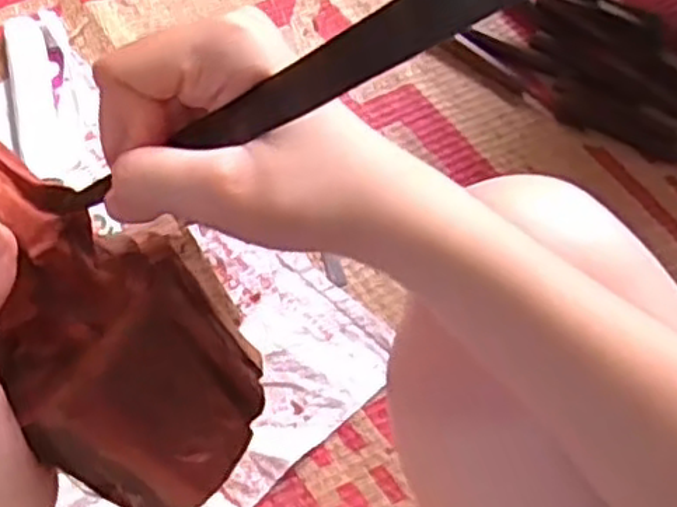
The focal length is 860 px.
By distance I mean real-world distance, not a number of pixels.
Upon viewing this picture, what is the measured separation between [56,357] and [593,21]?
711 mm

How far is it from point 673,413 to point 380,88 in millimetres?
610

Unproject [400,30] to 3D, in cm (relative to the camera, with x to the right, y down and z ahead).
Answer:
(1.6, -6.0, 23.3)

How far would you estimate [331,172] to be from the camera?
259 millimetres

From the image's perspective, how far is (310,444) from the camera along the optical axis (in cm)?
69.6

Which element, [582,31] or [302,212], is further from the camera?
[582,31]

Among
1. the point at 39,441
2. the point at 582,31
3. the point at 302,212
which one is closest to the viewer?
the point at 302,212

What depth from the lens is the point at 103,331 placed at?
11.70 inches

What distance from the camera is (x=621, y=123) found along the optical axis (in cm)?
83.9

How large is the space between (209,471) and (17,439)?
67 mm

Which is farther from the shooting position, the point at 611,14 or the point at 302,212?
the point at 611,14

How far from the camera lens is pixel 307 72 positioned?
0.808 ft

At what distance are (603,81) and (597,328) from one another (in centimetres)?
60.8

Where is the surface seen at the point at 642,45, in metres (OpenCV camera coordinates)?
(0.291, -0.202, 0.862)

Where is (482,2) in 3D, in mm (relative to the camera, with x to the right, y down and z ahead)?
(36, -64, 221)

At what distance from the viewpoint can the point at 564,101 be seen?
0.847m

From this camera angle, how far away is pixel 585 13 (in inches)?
34.30

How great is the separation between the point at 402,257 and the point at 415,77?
612mm

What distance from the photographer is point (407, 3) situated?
0.759ft

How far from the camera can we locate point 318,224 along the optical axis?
0.857ft

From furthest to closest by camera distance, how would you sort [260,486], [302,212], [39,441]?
[260,486], [39,441], [302,212]

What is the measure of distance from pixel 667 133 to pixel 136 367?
680mm
